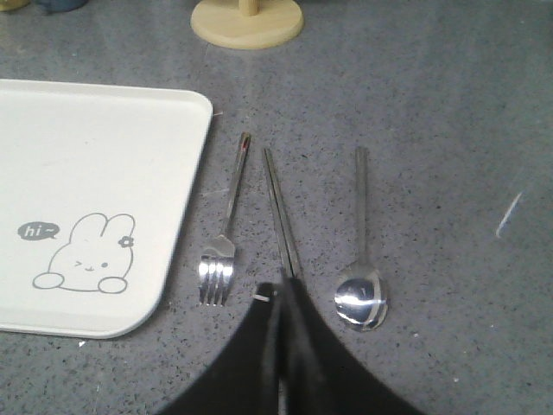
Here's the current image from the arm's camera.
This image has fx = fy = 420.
### Estimate the distance between the camera and the spot at pixel (437, 56).
[a] 514 millimetres [b] 254 millimetres
a

### From this vantage point, how far off is the spot at pixel (528, 22)?
[a] 576 millimetres [b] 894 millimetres [c] 370 millimetres
a

### Guess how far the spot at pixel (251, 264) is from the lens.
[a] 618 millimetres [b] 318 millimetres
b

### From where this photo was taken, how far away is the spot at pixel (346, 354)?
[a] 150 millimetres [b] 78 millimetres
b

